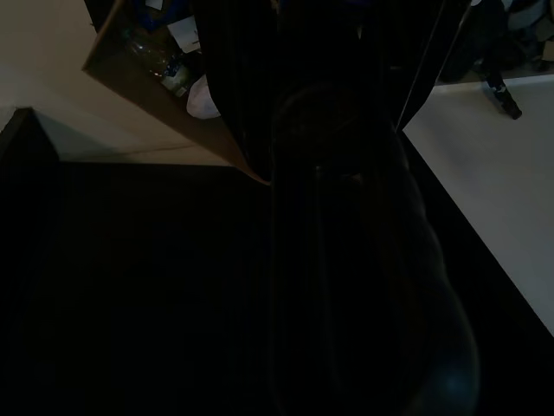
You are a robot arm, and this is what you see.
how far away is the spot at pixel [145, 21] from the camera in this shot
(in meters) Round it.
The depth is 0.54 meters.
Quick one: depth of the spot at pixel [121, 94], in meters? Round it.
Roughly 0.52 meters from the viewpoint.
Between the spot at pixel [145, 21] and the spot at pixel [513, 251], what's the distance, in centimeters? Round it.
Just about 64 centimeters.
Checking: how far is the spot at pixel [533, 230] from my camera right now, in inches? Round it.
The spot at pixel [533, 230] sits about 19 inches away.
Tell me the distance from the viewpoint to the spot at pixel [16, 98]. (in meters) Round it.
It's 0.55 meters away.
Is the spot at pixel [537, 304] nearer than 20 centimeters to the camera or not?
Nope.
